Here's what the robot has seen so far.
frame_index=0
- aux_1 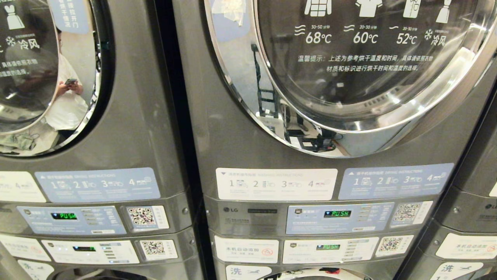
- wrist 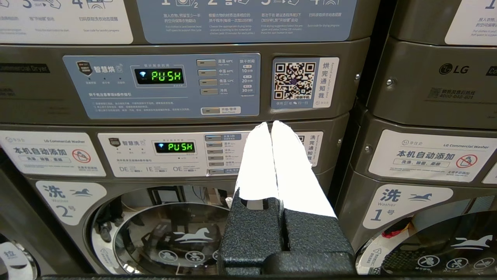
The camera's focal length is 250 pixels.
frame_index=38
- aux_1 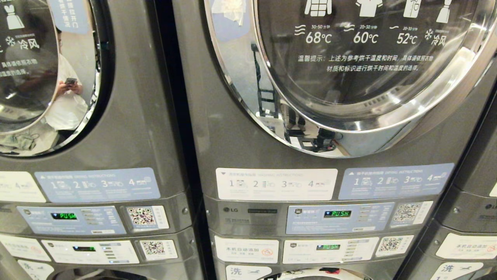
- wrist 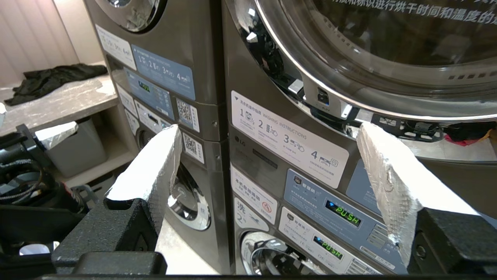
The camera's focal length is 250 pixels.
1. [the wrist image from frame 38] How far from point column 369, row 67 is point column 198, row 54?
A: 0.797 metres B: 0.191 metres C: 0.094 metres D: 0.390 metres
D
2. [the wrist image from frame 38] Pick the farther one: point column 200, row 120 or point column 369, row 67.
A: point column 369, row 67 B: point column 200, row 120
B
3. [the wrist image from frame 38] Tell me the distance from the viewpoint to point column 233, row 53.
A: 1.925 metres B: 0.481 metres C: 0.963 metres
B
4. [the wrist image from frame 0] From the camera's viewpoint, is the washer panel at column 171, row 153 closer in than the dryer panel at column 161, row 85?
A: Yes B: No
B
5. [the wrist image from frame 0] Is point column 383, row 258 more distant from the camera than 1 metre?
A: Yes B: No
B
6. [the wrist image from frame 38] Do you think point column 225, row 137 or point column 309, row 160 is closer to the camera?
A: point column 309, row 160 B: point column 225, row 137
A
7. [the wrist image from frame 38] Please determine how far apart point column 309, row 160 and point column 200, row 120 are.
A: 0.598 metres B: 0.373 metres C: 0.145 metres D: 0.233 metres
B
